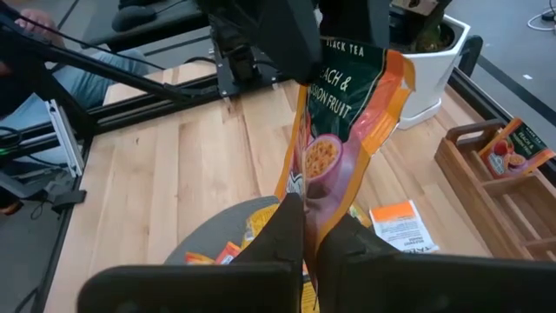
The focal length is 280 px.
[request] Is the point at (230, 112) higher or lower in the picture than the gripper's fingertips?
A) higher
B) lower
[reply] A) higher
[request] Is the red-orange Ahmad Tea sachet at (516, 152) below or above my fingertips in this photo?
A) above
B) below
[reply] A) above
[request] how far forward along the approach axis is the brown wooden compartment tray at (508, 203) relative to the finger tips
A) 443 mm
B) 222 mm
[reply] B) 222 mm
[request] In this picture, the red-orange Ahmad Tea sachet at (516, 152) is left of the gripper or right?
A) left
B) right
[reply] B) right
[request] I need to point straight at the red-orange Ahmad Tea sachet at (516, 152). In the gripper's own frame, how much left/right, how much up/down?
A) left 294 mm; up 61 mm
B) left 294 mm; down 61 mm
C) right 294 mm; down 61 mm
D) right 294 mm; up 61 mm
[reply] C) right 294 mm; down 61 mm
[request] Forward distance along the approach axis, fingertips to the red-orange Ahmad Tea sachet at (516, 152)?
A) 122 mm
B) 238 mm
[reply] B) 238 mm
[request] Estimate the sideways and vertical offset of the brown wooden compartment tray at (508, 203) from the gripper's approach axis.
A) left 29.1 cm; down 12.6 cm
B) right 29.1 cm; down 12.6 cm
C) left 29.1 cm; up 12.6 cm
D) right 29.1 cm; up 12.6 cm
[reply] B) right 29.1 cm; down 12.6 cm
